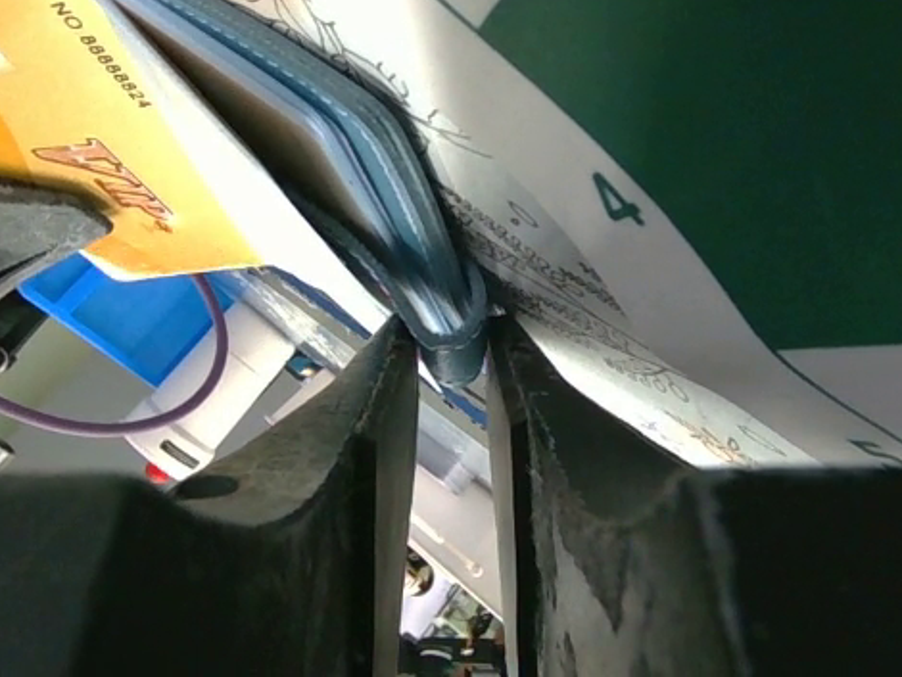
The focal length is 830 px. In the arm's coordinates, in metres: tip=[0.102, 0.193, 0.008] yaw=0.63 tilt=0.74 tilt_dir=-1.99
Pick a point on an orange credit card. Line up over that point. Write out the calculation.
Orange credit card: at (33, 83)
Where the gripper would land: (468, 308)
Offset right in the picture ≈ -0.082 m
Offset up in the picture ≈ 0.020 m
Picture right, in the arm's axes = (cos(yaw), sin(yaw)) = (cos(0.63), sin(0.63)) = (0.808, 0.589)
Picture up, in the arm's axes = (-sin(yaw), cos(yaw)) = (-0.589, 0.808)
Move = offset right × picture right + offset up × picture up = -0.082 × (0.808, 0.589) + 0.020 × (-0.589, 0.808) = (-0.078, -0.032) m
Target = tip + move = (0.102, 0.193) + (-0.078, -0.032) = (0.024, 0.161) m
Distance to move = √((-0.078)² + (-0.032)²) = 0.084 m
Lined up before the move (within 0.02 m)? 0.084 ≥ 0.02, so no
